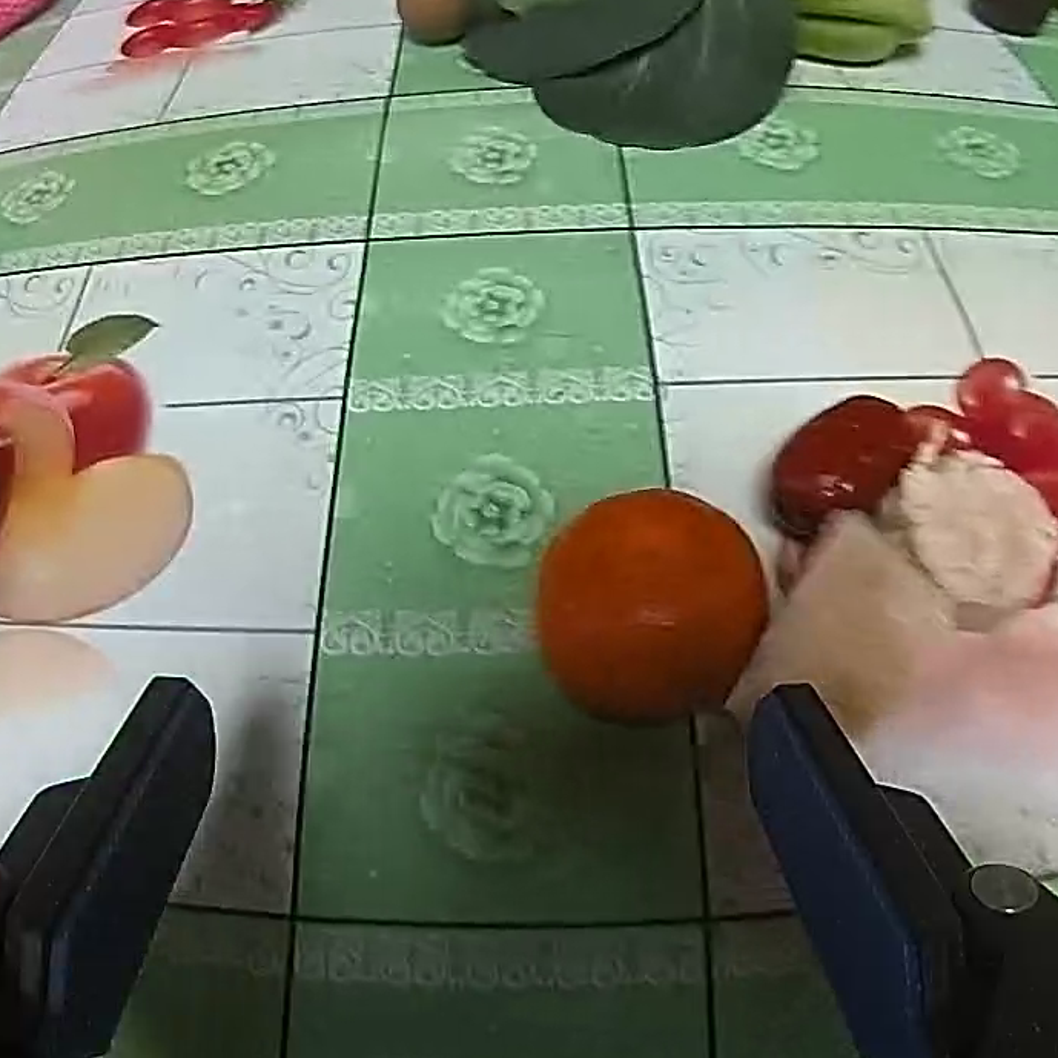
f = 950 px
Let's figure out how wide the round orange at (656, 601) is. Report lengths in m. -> Approximately 0.032 m.
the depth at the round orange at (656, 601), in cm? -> Estimated at 12.3 cm.
